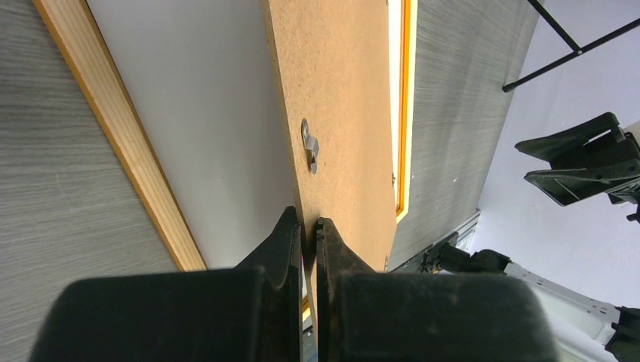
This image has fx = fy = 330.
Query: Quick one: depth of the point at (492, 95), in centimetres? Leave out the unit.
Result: 73.7
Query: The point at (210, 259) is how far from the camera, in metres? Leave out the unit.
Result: 0.284
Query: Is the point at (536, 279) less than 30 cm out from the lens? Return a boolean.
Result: false
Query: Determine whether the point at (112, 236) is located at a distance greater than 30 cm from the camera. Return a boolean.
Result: false
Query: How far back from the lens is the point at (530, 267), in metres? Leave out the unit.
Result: 0.966
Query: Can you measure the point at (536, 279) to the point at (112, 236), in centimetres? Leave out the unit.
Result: 77.3
